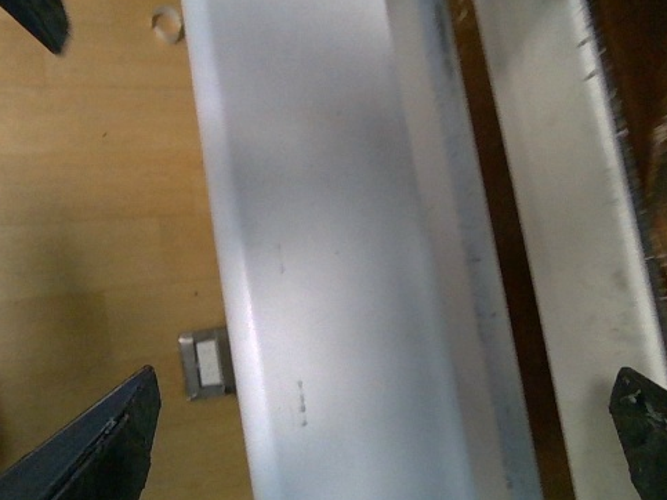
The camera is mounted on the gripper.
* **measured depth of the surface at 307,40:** 29.0cm
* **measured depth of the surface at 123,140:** 101.7cm
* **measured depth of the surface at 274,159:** 27.0cm
